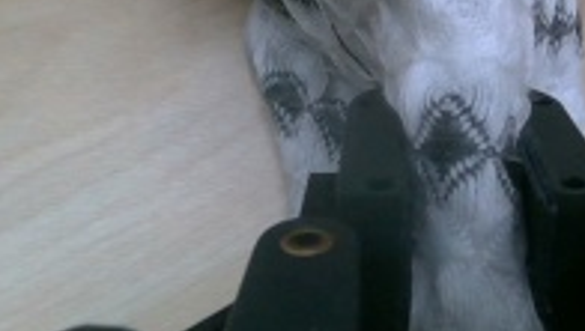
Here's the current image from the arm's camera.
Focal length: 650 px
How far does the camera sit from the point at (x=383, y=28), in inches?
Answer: Approximately 3.2 inches.
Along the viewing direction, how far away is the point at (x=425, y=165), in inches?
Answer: 3.2 inches or so.
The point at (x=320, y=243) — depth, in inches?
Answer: Roughly 2.8 inches.
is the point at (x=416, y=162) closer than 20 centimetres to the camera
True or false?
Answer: True.
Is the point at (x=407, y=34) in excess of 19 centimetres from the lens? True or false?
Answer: False.
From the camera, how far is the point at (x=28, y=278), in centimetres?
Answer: About 11.6 centimetres.
